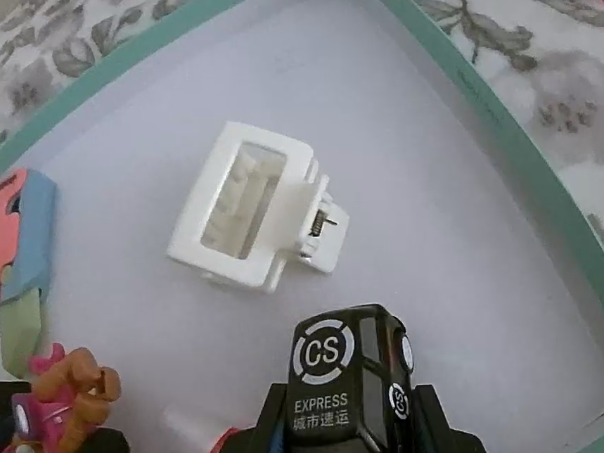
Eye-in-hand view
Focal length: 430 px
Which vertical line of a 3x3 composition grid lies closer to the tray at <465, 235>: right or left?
right
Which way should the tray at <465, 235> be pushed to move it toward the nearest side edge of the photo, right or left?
right
